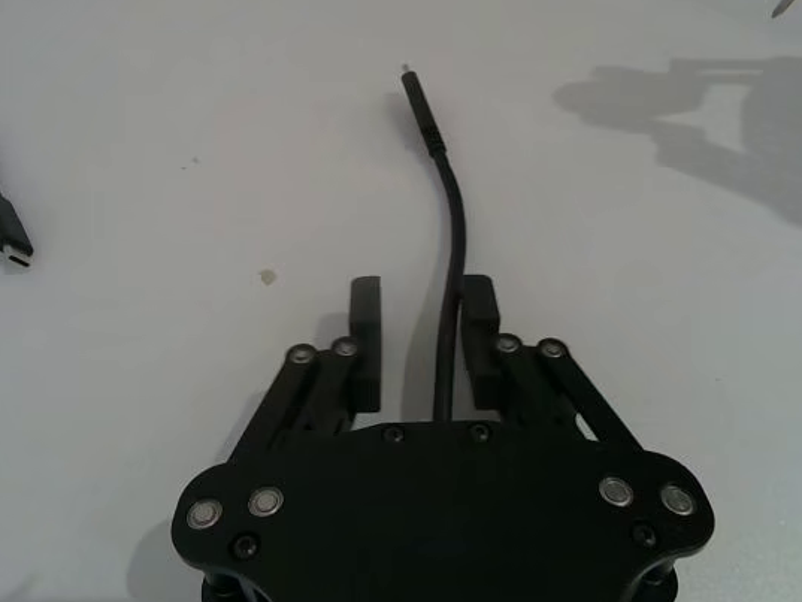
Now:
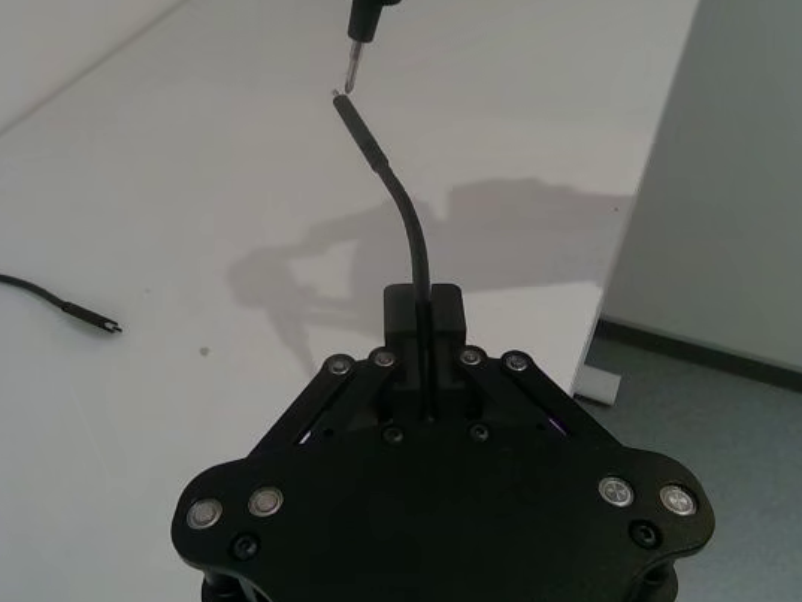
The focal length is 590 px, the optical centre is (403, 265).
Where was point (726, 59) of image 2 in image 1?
out of view
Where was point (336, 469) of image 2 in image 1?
on the gripper
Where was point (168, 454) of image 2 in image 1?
[212, 394]
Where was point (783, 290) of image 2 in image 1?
out of view
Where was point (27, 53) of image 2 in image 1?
out of view
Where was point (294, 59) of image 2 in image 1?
out of view
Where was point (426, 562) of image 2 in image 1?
on the gripper
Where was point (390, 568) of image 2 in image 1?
on the gripper
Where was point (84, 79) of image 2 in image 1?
out of view
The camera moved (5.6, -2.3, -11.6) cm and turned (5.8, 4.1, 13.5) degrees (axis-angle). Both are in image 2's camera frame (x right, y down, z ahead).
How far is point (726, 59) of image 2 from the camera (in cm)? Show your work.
Same point in image 1: out of view, so can't triangulate
Depth: about 79.0 cm
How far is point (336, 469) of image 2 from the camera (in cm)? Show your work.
Same point in image 1: it moves with the camera, so can't triangulate
Depth: about 10.6 cm
